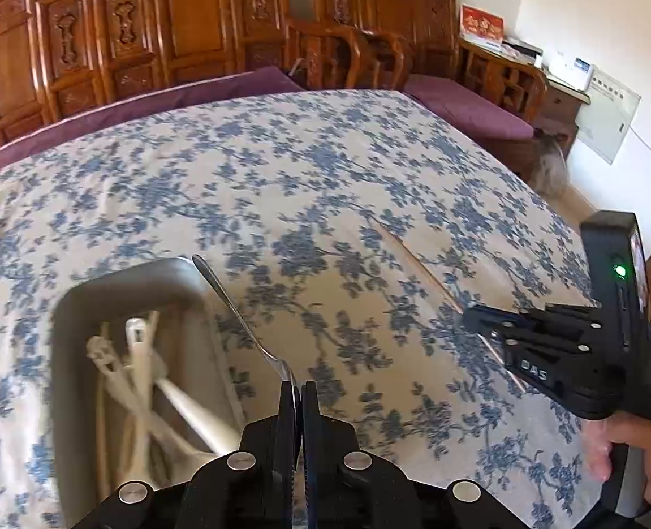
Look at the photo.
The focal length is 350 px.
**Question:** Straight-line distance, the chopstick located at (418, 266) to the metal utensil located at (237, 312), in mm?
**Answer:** 181 millimetres.

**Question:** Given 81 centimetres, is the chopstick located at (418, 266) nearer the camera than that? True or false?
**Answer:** True.

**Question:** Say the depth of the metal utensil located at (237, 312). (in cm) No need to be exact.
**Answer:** 28 centimetres.

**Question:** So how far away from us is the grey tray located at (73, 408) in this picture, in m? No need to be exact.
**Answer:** 0.18 metres.

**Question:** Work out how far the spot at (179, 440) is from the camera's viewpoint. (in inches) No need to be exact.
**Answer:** 8 inches.

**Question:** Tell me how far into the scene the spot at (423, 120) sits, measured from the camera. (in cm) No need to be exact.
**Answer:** 64 centimetres.

